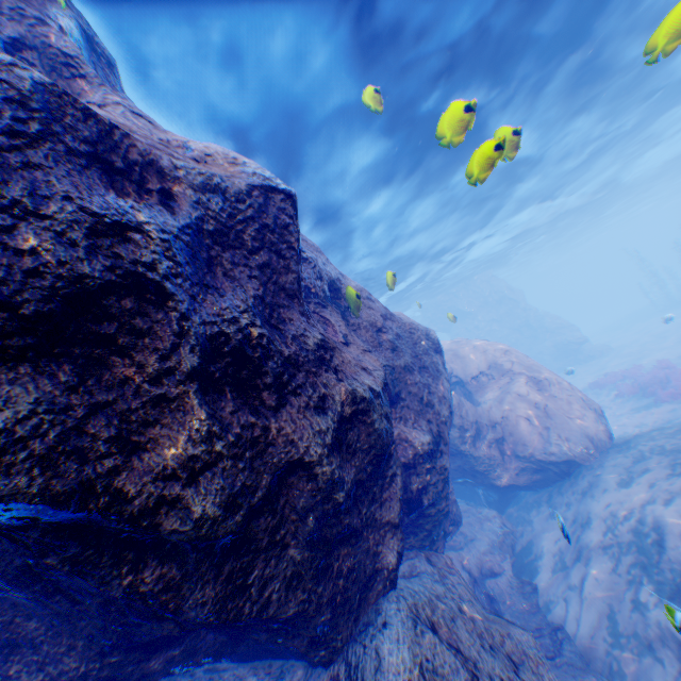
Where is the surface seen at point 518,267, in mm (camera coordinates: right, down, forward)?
(25174, -10295, 48094)

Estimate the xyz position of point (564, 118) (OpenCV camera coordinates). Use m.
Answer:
(9.51, -9.42, 14.45)

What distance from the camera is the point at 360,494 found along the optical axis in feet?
12.8

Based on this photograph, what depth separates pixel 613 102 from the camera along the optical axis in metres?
15.1

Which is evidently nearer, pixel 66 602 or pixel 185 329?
pixel 185 329

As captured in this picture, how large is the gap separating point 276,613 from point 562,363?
35070 millimetres

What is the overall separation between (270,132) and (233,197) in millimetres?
6290

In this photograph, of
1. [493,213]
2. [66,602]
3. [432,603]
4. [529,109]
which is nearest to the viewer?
[66,602]

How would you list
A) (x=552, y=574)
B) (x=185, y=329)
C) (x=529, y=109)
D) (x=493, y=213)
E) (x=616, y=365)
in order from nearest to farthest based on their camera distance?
1. (x=185, y=329)
2. (x=552, y=574)
3. (x=529, y=109)
4. (x=493, y=213)
5. (x=616, y=365)

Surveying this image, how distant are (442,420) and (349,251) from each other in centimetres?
1198

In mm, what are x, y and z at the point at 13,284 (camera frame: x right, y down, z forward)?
(-1711, -292, 1780)

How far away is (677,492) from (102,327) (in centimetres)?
940

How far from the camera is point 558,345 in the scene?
31344 mm

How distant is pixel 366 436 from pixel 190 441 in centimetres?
201

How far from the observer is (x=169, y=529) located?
2.16 m

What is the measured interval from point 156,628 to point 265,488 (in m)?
1.54

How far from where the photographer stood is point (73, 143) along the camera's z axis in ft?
7.60

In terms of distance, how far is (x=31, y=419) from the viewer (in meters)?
1.76

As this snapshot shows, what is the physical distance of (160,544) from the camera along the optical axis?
7.88ft

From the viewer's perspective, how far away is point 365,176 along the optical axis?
1184 centimetres

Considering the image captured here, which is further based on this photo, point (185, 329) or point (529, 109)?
point (529, 109)

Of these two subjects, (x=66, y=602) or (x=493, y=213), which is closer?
(x=66, y=602)

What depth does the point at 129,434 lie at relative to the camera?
2.11 meters
